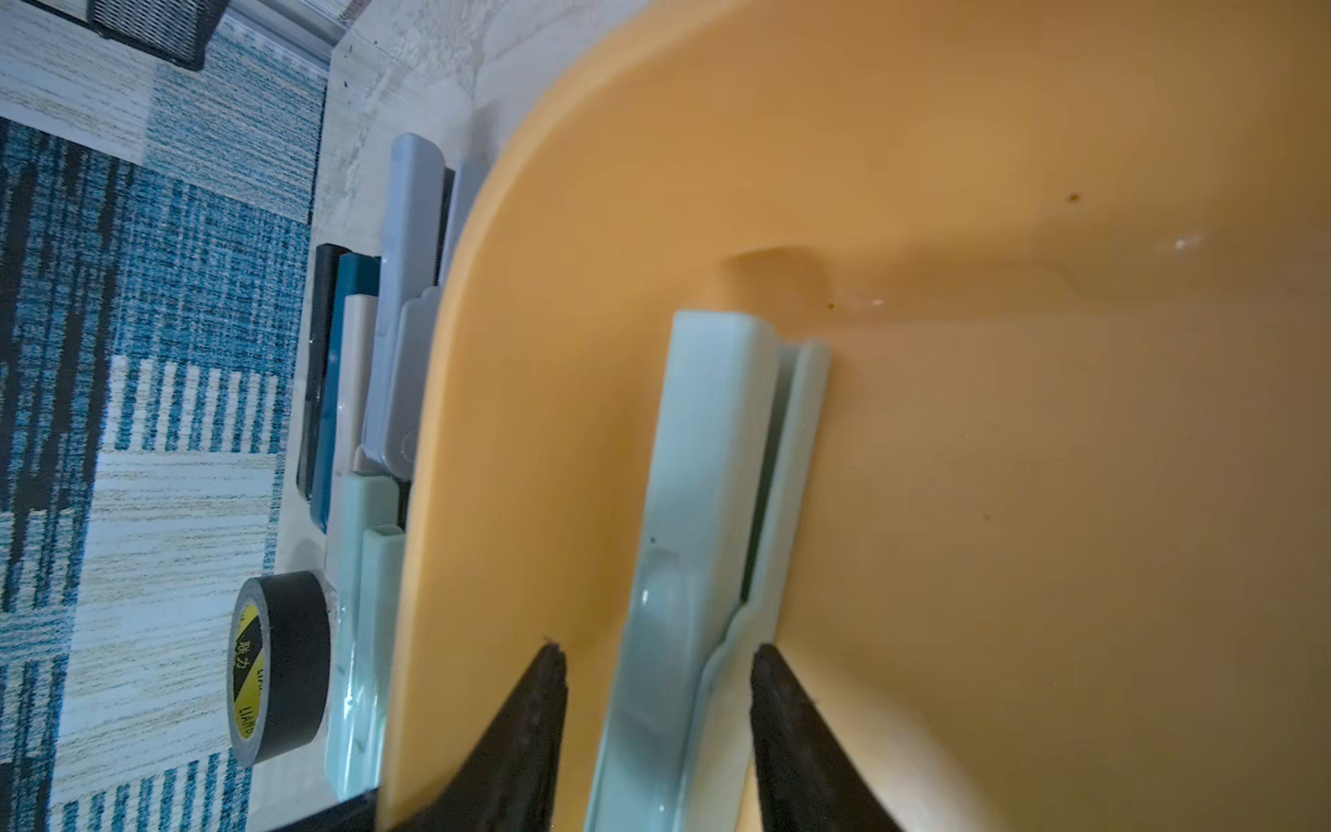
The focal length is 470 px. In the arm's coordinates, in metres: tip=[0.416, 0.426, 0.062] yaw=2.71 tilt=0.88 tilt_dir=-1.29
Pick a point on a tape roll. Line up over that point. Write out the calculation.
Tape roll: at (279, 648)
Going straight down, the gripper lands at: (675, 672)
Error right in the image ≈ -0.309 m
Error up in the image ≈ -0.056 m, after correcting for the viewing angle (in raw pixels, the point is above the landing spot)
Image right, in the arm's axes = (cos(yaw), sin(yaw)) = (cos(2.71), sin(2.71)) = (-0.908, 0.418)
Image up, in the arm's axes = (-sin(yaw), cos(yaw)) = (-0.418, -0.908)
Move = error right × image right + error up × image up = -0.309 × (-0.908, 0.418) + (-0.056) × (-0.418, -0.908) = (0.304, -0.078) m
Goal = tip + move = (0.416, 0.426) + (0.304, -0.078) = (0.720, 0.348) m
Length of the move = √(0.304² + (-0.078)²) = 0.314 m
Already lined up (within 0.02 m)? 0.314 ≥ 0.02, so no
